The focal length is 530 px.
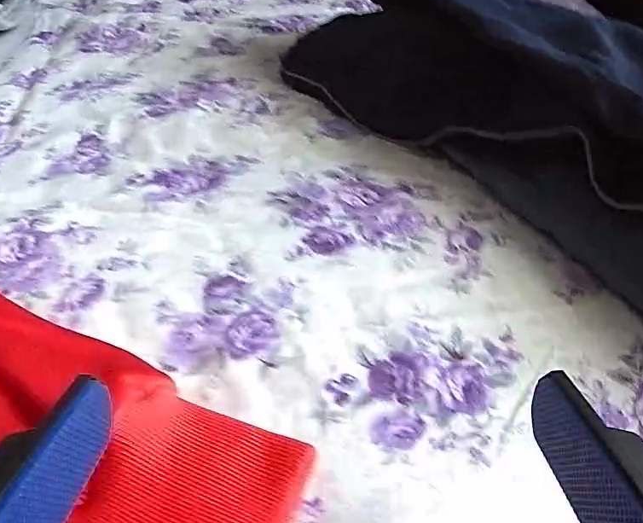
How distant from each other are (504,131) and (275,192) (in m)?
0.115

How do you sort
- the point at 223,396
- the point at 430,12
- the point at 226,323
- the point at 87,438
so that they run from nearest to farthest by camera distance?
1. the point at 87,438
2. the point at 223,396
3. the point at 226,323
4. the point at 430,12

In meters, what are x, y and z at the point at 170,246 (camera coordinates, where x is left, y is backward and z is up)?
(0.065, -0.219, 0.006)

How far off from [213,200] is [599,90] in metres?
0.184

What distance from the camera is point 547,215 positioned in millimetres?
227

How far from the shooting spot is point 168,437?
0.137 meters

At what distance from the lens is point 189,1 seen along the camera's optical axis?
49.0cm

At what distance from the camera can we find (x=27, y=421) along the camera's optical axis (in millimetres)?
131

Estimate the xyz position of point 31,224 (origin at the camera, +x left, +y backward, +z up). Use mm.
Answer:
(142, -229, 16)

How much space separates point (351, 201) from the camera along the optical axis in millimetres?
241

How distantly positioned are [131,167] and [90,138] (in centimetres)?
5.1

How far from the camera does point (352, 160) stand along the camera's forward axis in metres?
0.274

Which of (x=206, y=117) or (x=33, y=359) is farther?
(x=206, y=117)

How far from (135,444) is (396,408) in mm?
81

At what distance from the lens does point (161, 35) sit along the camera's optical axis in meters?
0.416

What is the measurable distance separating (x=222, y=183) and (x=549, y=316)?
0.537 ft

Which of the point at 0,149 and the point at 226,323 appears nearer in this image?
the point at 226,323

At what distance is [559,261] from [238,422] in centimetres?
15.3

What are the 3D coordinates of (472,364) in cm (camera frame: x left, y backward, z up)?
(-5.2, -17.6, -3.6)

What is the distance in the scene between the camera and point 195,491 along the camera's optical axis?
125mm

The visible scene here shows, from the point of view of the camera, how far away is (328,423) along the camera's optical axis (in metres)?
0.159

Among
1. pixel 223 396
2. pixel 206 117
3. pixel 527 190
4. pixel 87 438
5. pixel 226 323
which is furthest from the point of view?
pixel 206 117

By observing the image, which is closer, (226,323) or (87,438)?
(87,438)
